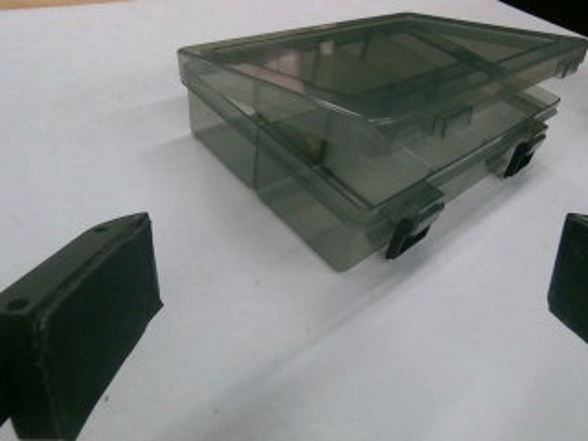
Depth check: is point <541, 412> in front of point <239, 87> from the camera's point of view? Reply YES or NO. YES.
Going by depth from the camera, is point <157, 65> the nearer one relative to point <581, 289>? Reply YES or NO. NO.
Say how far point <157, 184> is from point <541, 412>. 7.6 inches.
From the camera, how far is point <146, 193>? 7.8 inches.
